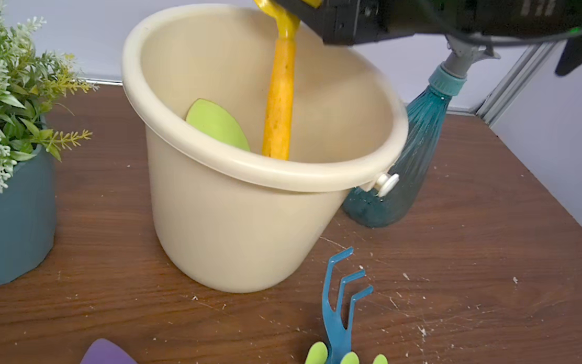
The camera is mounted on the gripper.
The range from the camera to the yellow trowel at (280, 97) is 31.3cm.
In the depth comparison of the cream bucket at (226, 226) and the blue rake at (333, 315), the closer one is the cream bucket.
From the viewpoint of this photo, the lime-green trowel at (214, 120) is 35.5cm away.
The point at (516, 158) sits 73.7cm from the camera.
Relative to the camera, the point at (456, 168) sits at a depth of 64.7cm.
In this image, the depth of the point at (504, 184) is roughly 65.8cm.
